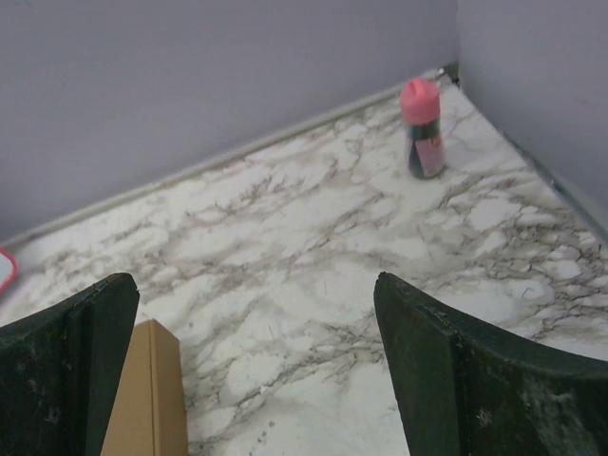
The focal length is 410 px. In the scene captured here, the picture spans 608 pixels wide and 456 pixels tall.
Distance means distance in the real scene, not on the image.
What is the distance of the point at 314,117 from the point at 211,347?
0.419 meters

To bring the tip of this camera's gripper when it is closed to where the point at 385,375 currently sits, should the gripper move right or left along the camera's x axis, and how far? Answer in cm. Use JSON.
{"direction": "right", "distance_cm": 9.8}

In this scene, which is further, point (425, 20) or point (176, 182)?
point (176, 182)

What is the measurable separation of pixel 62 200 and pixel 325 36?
0.540m

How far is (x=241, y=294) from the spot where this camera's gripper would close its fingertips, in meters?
0.384

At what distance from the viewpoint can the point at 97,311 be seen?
0.364 ft

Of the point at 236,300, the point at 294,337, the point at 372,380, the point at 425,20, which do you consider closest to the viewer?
the point at 372,380

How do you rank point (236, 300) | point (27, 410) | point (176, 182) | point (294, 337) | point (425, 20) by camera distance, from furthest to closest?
point (176, 182) → point (425, 20) → point (236, 300) → point (294, 337) → point (27, 410)

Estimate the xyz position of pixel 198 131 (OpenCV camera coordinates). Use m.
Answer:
(-0.180, -0.163, 0.685)

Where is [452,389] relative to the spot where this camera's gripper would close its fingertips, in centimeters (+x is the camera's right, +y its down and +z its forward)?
(4.9, 1.4, -5.9)

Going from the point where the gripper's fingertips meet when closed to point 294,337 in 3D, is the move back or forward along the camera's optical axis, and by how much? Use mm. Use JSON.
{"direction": "forward", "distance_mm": 317}

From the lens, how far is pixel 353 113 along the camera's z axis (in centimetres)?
68.4

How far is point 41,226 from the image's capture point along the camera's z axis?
738 millimetres

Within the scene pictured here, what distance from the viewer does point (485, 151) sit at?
55.7cm

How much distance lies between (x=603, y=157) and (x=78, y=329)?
0.510 metres

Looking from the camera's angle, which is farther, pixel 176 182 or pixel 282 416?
pixel 176 182

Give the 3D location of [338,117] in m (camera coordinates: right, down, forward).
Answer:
(0.056, -0.183, 0.692)

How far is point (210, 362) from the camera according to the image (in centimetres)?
47.3

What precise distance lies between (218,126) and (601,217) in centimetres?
53.7

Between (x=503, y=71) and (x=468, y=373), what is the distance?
1.947 feet

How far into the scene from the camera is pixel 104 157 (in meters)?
0.677

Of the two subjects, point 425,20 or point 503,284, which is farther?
point 425,20

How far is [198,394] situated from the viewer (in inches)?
17.82

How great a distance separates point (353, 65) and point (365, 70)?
24 millimetres

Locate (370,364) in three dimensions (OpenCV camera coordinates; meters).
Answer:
(0.066, 0.139, 0.426)

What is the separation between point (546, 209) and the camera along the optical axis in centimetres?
48.1

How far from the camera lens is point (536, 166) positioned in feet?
1.785
